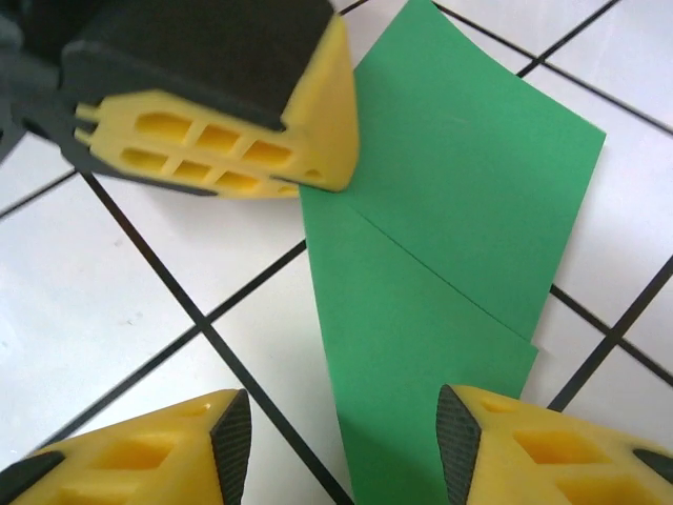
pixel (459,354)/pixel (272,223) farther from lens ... pixel (272,223)
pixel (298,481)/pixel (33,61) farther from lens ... pixel (298,481)
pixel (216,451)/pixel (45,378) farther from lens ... pixel (45,378)
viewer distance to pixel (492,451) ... 6.5cm
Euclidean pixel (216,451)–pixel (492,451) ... 4.7cm
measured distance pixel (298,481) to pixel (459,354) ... 6.2cm
